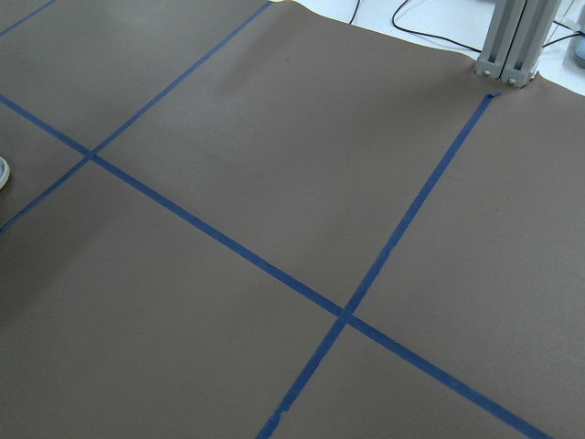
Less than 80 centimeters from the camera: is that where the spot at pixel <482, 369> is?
Yep.
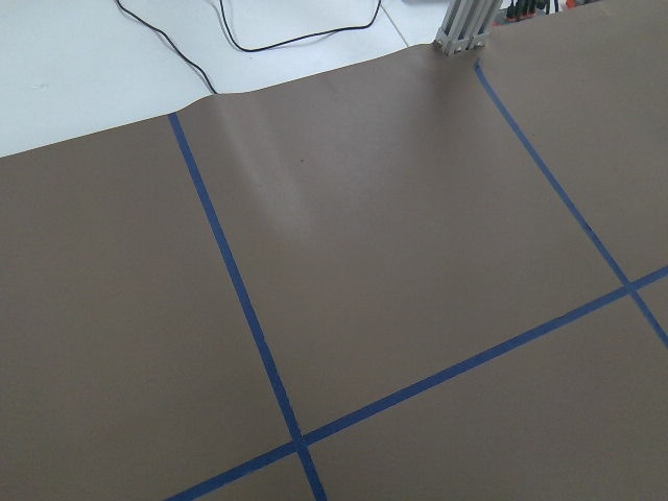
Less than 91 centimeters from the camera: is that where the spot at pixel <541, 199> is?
Yep.
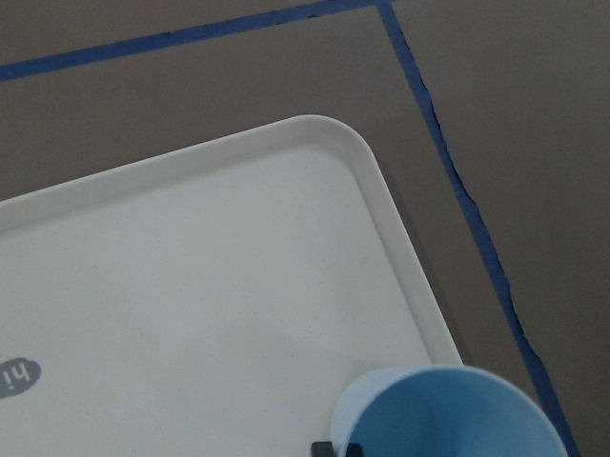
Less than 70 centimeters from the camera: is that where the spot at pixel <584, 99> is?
Yep.
